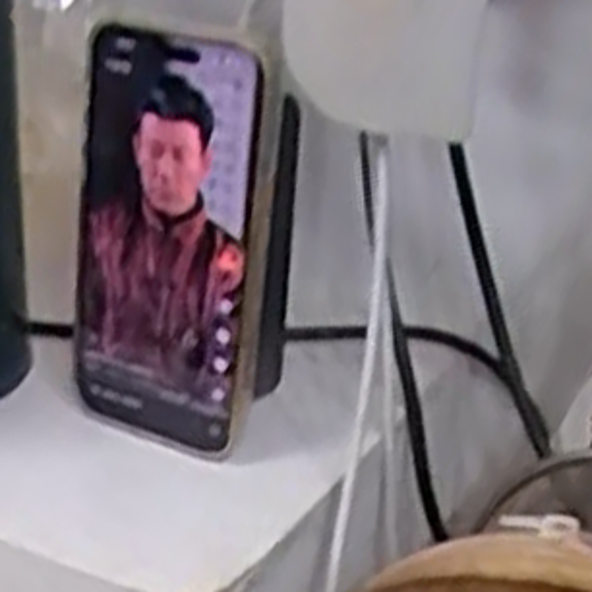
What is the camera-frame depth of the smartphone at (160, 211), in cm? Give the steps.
Edge pixels: (185, 28), (160, 438)
True span across the view ≈ 15.5 cm
Span in the image = √((185 − 160)² + (438 − 28)²) = 411 px
Focal length ≈ 1420 px
Distance from the camera = focal length × true span / span in the image = 1420 × 15.5 / 411 = 53.6 cm
